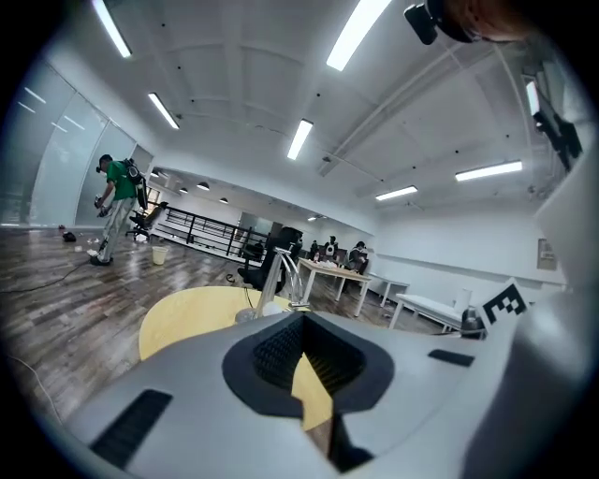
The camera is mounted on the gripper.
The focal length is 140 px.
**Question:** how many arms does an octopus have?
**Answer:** eight

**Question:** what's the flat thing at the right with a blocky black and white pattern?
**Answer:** a fiducial marker tag

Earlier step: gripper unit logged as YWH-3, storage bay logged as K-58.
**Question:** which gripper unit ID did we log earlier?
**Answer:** The gripper unit was logged as YWH-3.

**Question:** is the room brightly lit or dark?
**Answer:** brightly lit

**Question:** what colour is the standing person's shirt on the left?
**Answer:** The shirt is green.

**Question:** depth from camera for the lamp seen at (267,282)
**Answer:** 0.37 metres.

